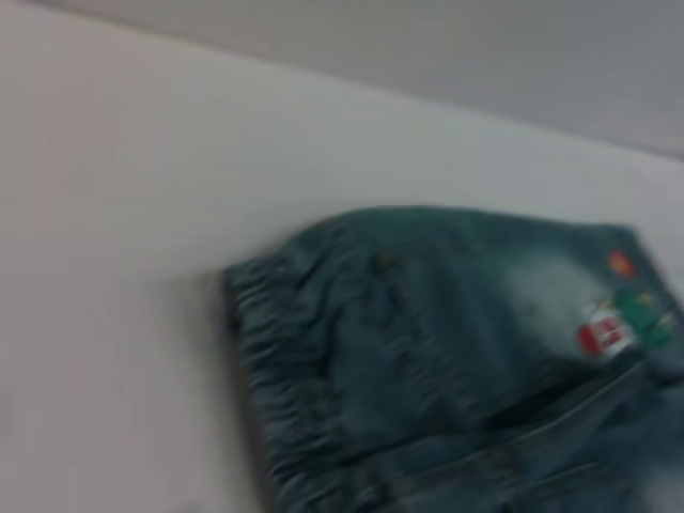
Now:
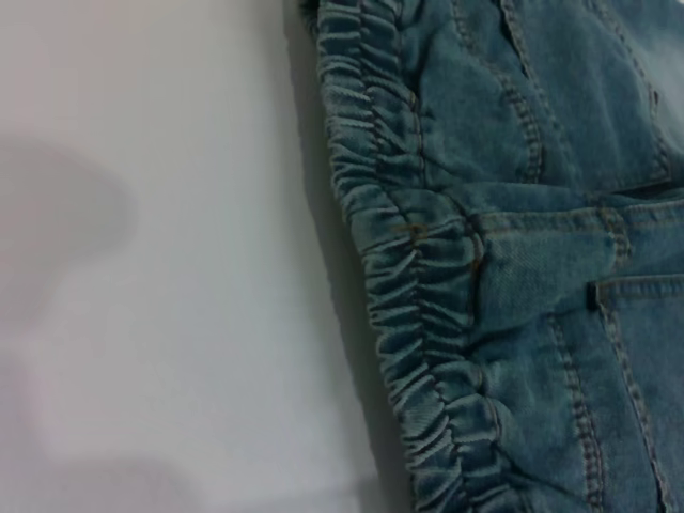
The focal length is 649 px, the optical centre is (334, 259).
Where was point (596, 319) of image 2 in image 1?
out of view
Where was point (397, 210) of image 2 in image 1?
[323, 492]
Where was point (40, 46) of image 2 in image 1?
[27, 429]
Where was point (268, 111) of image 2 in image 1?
[211, 424]
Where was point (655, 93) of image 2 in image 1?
[531, 307]
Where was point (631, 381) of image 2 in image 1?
out of view
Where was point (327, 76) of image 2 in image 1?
[253, 391]
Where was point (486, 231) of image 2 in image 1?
[398, 497]
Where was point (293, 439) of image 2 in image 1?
out of view
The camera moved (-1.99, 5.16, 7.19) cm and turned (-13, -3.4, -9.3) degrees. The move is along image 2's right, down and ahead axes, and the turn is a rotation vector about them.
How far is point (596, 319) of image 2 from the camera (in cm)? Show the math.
In image 1: out of view, so can't triangulate
Estimated depth: about 27.4 cm
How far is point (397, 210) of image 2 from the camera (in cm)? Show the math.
In image 1: (323, 492)
Lens distortion: small
With the camera's turn undone = (323, 492) rotated by (13, 3.4, 9.3) degrees = (337, 335)
Shift in y = 335 - 210 = 125 px
Pixels from centre = 335 - 259 = 76 px
Depth = (focal length * move down - pixels from centre * move ahead) / shift = (649 * 5.16 - 76 * 7.19) / 125 = (3348.84 - 546.44) / 125 = 2802.4 / 125 = 22.4 cm
